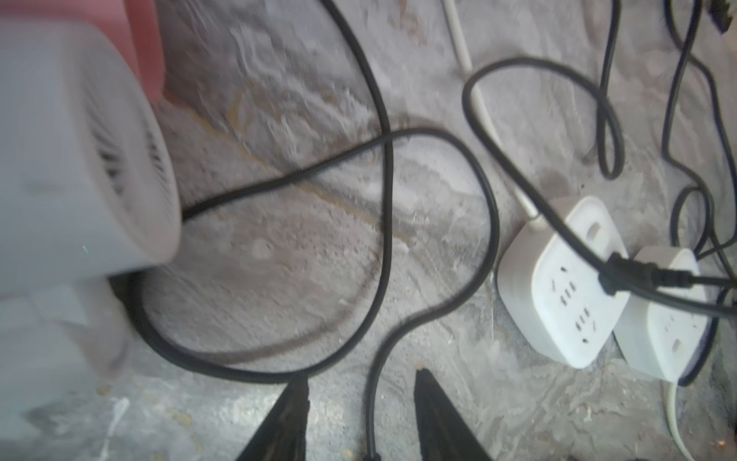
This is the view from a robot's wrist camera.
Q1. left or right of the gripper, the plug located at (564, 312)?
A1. Right.

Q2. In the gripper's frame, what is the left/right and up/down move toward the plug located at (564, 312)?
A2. 13.3 centimeters to the right, 3.1 centimeters down.

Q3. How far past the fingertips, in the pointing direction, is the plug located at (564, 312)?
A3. Approx. 6.8 centimeters.

